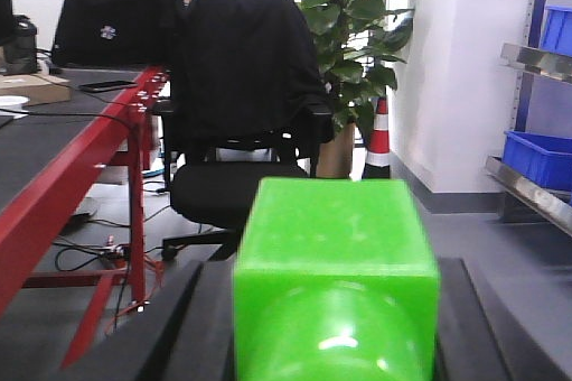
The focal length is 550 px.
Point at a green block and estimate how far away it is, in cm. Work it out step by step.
Pixel: (335, 252)
Edge pixels: (233, 304), (438, 306)
Size in pixels = sqrt((438 - 233)^2 + (306 - 304)^2) = 205 px
Real size ≈ 3.1 cm
Depth = focal length * real size / size in pixels = 550 * 3.1 / 205 = 8.3 cm
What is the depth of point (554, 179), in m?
2.32
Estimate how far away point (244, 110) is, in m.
2.17
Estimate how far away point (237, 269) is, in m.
0.08
